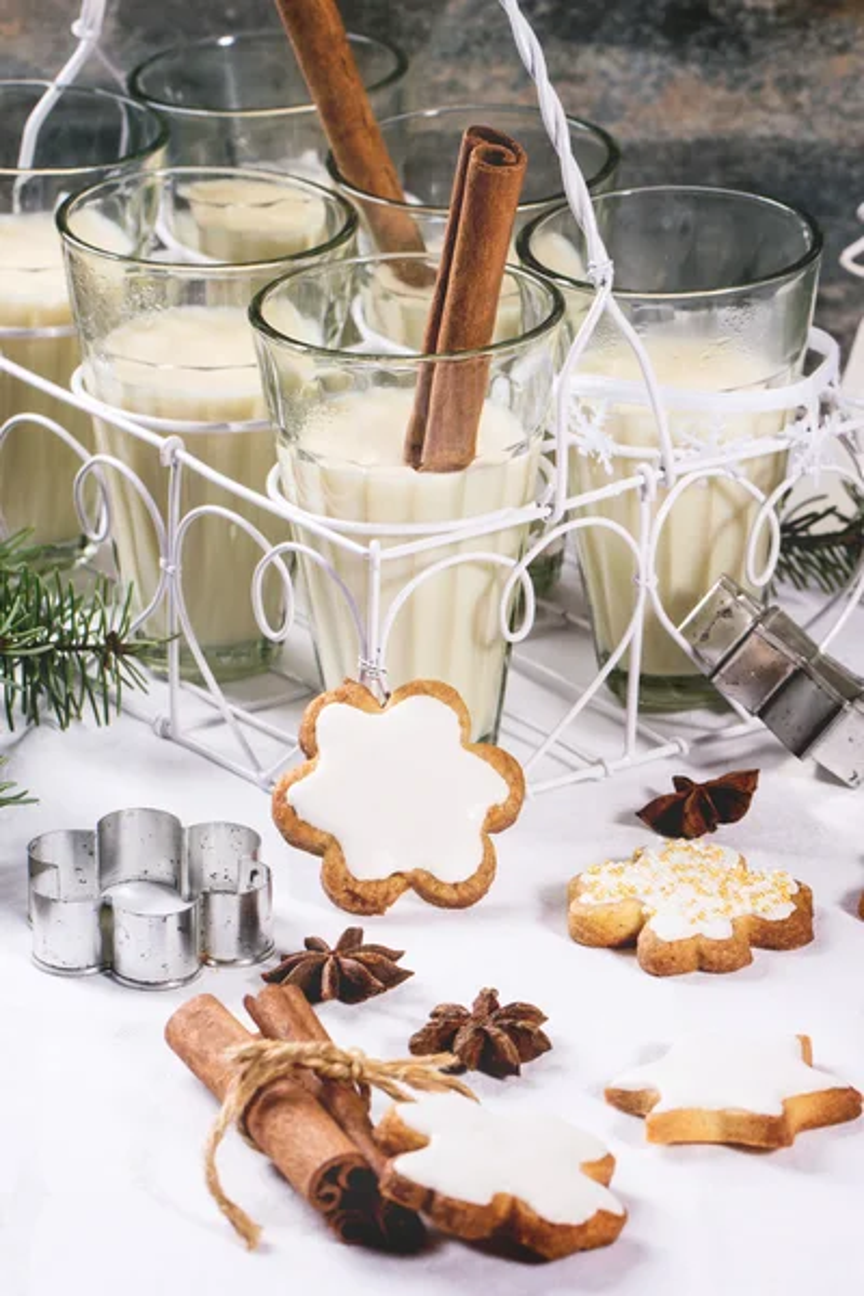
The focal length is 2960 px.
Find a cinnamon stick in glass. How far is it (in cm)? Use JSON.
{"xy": [465, 303], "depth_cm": 64.0}
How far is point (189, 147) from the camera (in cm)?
80.4
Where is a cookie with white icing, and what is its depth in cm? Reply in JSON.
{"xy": [500, 1176], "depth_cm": 54.2}
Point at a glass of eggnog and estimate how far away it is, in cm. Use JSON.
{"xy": [696, 342], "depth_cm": 68.9}
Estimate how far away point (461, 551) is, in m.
0.662
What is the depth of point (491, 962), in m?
0.631
